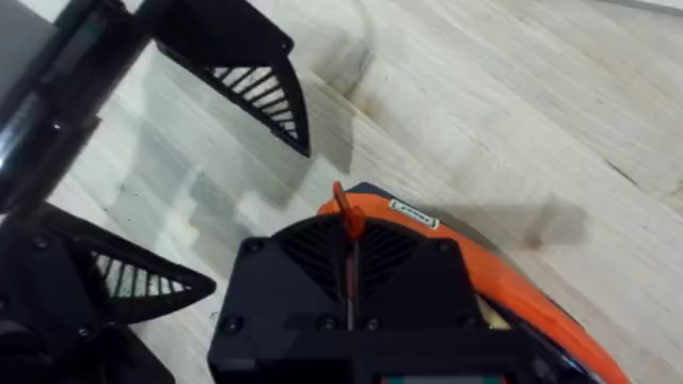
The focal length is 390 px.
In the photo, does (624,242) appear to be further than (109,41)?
Yes

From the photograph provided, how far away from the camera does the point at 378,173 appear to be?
334 mm

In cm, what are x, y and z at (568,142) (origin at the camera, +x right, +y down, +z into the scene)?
(17.7, -3.5, 31.0)

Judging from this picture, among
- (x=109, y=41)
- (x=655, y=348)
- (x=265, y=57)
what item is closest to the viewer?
(x=109, y=41)

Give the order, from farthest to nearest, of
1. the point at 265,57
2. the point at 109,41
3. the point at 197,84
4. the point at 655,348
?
the point at 197,84 → the point at 655,348 → the point at 265,57 → the point at 109,41

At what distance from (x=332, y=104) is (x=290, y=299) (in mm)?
234

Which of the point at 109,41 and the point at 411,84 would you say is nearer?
the point at 109,41

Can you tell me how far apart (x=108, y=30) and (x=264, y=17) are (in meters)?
0.067

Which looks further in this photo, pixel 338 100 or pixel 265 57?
pixel 338 100

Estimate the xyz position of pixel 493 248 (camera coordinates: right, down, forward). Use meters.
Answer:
(0.118, 0.050, 0.313)

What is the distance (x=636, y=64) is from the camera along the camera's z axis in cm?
30.7

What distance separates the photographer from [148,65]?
37.9 centimetres

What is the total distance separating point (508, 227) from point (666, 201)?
4.57 inches

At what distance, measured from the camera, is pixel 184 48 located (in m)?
0.174

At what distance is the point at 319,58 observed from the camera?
1.152 ft

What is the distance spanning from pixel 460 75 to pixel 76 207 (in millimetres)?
381

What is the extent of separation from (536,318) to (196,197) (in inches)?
11.40

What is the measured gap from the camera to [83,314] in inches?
7.13

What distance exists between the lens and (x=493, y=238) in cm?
31.4

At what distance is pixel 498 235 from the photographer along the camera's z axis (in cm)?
31.3

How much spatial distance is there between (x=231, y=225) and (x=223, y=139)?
0.263 ft

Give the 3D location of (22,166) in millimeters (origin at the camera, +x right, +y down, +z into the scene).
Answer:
(-125, -8, 151)

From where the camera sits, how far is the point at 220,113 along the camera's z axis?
363 millimetres
